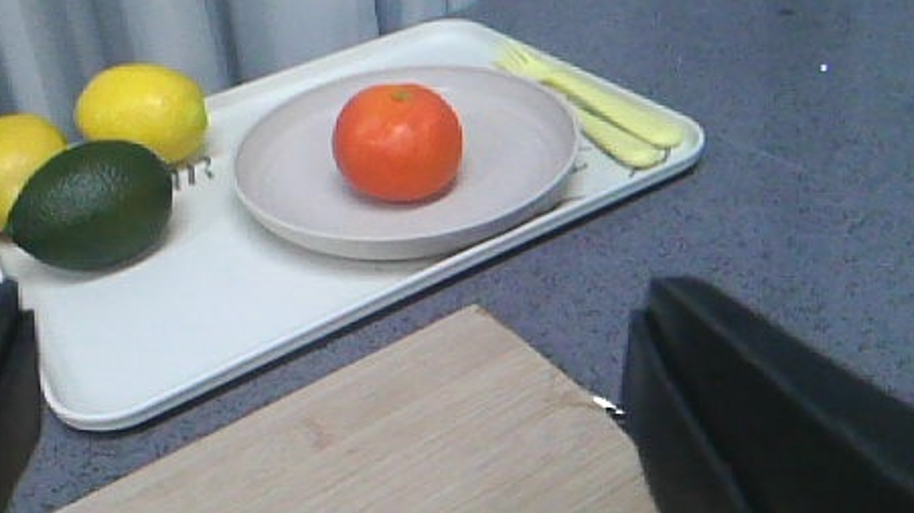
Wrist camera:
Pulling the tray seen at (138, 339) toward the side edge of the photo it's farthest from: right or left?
right
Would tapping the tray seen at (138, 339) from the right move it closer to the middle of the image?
no
